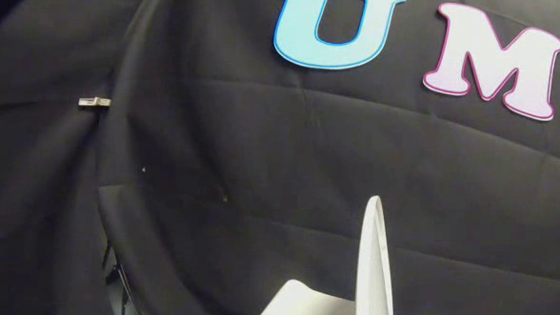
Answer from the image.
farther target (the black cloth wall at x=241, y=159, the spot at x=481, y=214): black cloth wall at x=241, y=159
